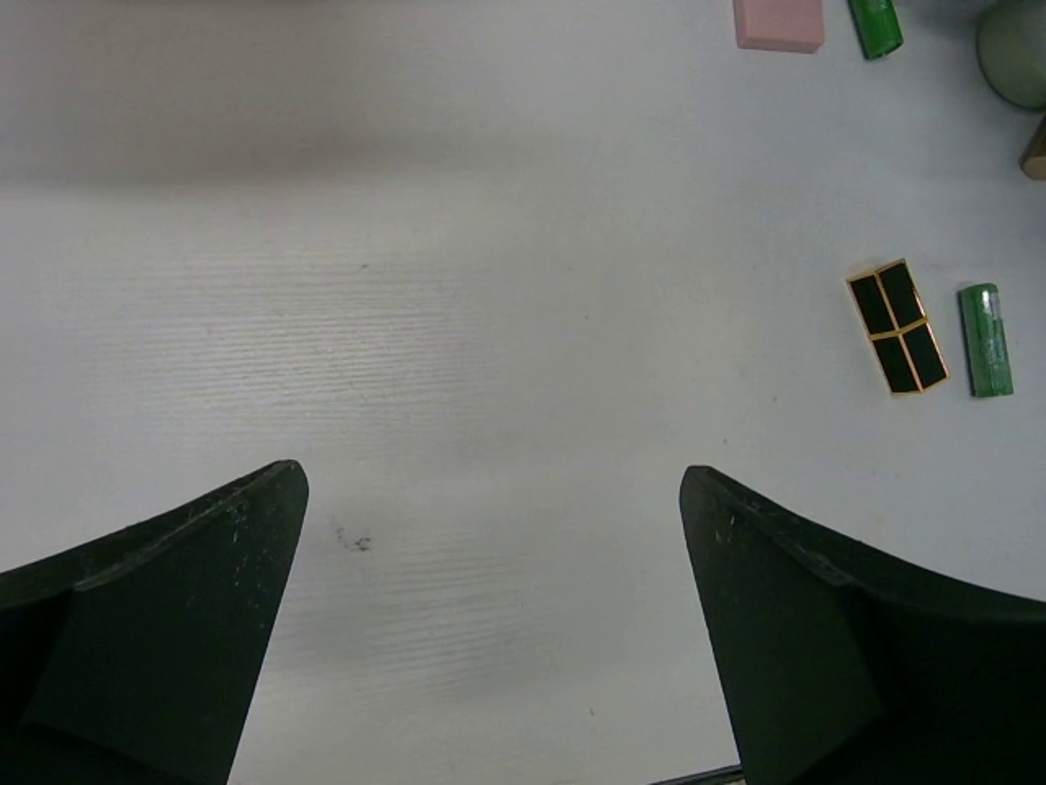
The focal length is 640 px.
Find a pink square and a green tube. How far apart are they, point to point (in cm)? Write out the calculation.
Pink square: pixel (801, 31), depth ≈ 36.0 cm
Green tube: pixel (978, 301), depth ≈ 37.5 cm
Offset in the image plane ≈ 18.8 cm
Depth offset = 37.5 - 36.0 = 1.5 cm
Distance = √(offset in the image plane² + depth offset²) = √(18.8² + 1.5²) = 18.9 cm
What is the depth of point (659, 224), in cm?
34.0
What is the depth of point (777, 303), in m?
0.355
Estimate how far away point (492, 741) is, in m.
0.304
